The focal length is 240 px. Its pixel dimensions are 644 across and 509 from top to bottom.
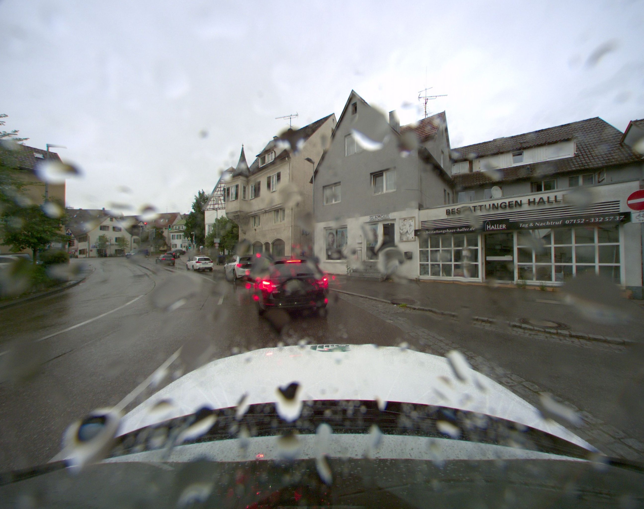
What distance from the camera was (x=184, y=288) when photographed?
11428mm

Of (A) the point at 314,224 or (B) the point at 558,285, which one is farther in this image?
(A) the point at 314,224

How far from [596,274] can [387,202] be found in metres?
8.63

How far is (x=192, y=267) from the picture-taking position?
23.4 m

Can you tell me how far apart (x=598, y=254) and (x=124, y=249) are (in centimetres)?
8804

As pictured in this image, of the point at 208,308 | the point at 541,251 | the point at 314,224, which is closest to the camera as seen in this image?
the point at 208,308

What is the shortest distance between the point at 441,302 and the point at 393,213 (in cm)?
740

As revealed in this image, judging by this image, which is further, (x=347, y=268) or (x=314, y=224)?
(x=314, y=224)

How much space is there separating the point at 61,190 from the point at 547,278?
35.9 meters

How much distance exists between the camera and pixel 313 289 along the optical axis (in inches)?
228

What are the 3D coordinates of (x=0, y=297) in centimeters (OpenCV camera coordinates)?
(-1159, 154, 856)

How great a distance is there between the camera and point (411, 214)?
1275cm

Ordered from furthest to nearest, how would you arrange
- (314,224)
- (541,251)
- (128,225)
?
(128,225)
(314,224)
(541,251)

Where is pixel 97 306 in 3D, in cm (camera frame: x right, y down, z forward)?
(-751, 172, 791)

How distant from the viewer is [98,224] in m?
62.7

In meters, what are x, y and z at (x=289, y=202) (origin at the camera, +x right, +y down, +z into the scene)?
(-2.97, -3.97, 19.37)

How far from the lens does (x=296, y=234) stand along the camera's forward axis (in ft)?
64.4

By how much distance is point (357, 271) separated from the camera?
44.6 feet

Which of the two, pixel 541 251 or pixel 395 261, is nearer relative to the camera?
pixel 541 251

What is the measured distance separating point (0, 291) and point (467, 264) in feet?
59.3

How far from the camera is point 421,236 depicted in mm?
12405

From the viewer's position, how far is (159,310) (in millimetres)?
7014

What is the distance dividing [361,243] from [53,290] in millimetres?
15418
